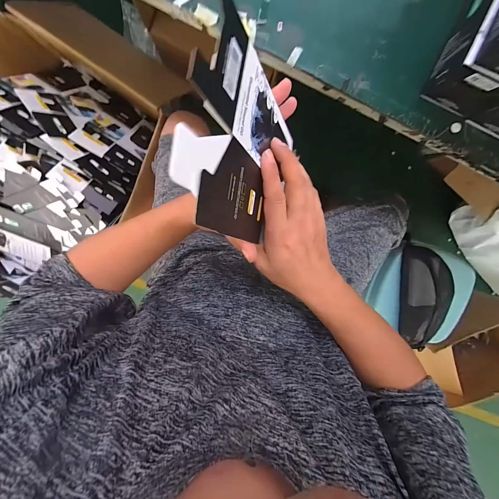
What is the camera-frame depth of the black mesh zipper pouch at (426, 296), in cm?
67.2
